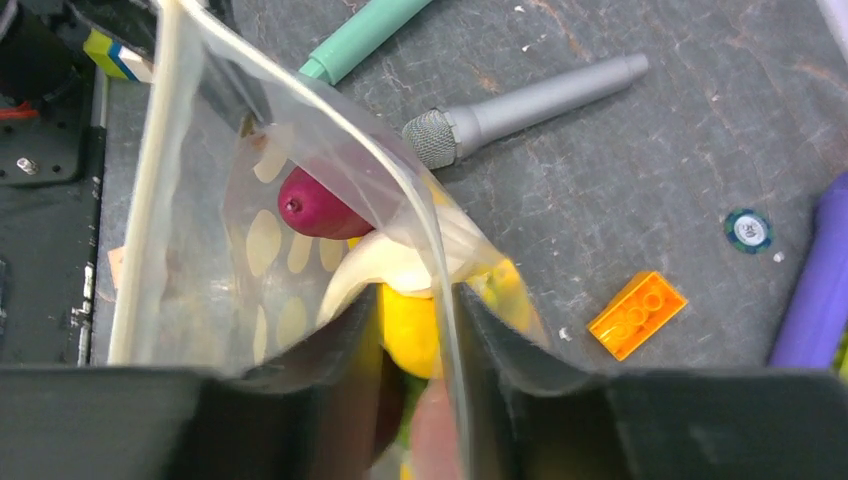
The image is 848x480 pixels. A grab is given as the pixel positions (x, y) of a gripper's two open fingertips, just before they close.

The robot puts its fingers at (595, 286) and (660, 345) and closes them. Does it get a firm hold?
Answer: Yes

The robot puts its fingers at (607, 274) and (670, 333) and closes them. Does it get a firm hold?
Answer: Yes

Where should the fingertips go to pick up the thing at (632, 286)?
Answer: [[601, 290], [654, 342]]

